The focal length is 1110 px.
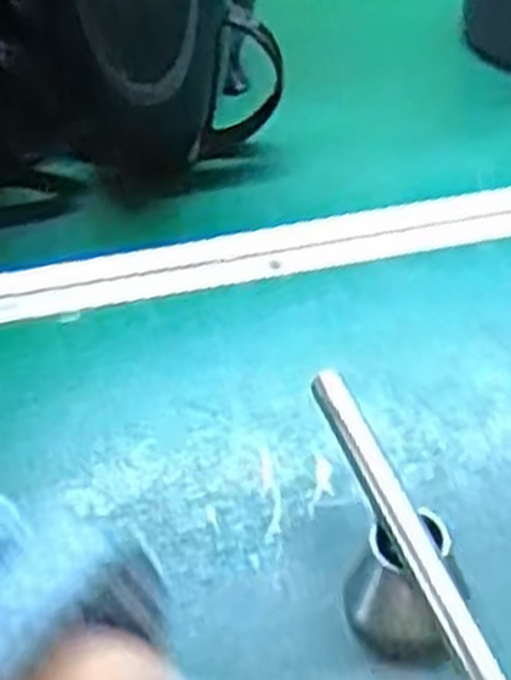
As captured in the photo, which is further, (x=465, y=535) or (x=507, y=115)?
(x=507, y=115)

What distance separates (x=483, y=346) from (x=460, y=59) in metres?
0.348

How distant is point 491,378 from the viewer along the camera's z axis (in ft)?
2.187

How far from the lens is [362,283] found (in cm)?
72.9

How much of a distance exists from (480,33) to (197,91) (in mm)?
252

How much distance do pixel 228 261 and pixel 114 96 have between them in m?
0.155

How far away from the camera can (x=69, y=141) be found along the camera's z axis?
31.76 inches

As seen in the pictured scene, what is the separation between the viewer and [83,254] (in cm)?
74.6

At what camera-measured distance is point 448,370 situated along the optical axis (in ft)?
2.200

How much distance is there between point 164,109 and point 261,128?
0.074 meters

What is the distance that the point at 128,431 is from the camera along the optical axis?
662mm

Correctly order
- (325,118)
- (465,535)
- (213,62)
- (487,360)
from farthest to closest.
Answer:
(325,118) → (213,62) → (487,360) → (465,535)

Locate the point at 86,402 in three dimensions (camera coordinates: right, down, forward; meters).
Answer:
(-0.105, 0.039, 0.689)

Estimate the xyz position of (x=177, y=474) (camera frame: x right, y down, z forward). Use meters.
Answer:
(-0.044, 0.075, 0.626)

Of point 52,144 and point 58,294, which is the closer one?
point 58,294

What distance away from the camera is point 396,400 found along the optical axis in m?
0.654

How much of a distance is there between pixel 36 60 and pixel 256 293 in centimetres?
21.8

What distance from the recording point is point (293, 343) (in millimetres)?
690

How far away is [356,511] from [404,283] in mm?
184

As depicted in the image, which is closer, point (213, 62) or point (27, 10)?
point (27, 10)

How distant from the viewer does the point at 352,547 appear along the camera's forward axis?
58.3 cm

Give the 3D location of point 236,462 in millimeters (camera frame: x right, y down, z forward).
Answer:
(-11, 69, 628)

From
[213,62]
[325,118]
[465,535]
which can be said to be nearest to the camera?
[465,535]
